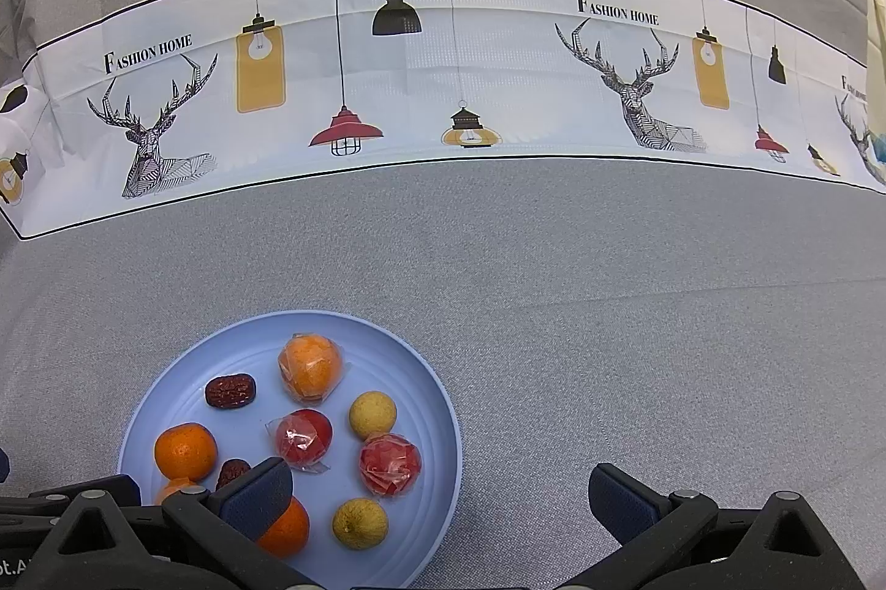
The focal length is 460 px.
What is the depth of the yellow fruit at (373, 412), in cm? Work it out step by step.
Real size: about 2.7 cm
Endpoints: (349, 421), (395, 406)
Size in pixels = sqrt((395 - 349)^2 + (421 - 406)^2) = 48 px
Distance = focal length * real size / size in pixels = 460 * 2.7 / 48 = 25.9 cm
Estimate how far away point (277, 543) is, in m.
0.197
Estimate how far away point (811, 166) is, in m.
0.506
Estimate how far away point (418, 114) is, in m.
0.466
